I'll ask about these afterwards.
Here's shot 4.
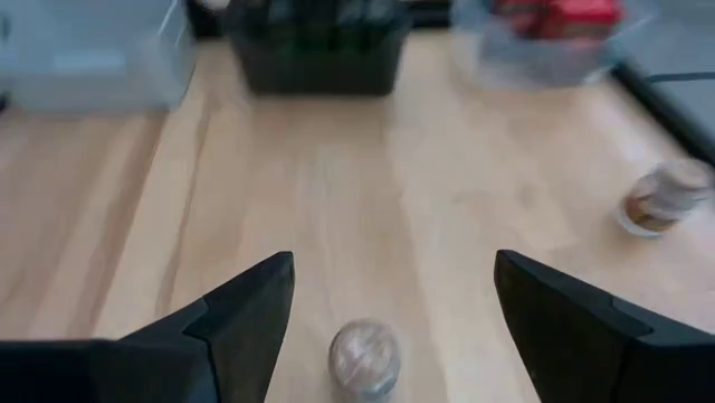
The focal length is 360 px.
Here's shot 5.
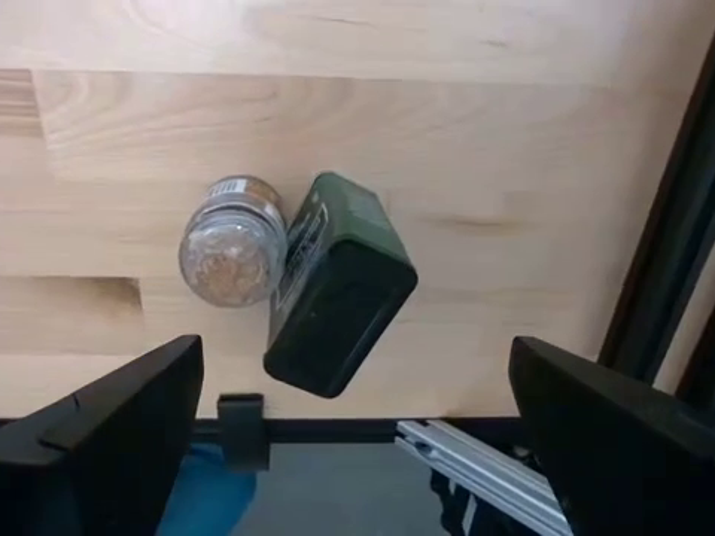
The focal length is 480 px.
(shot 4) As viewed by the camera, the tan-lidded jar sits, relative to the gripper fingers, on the right.
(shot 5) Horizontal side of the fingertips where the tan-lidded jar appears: left
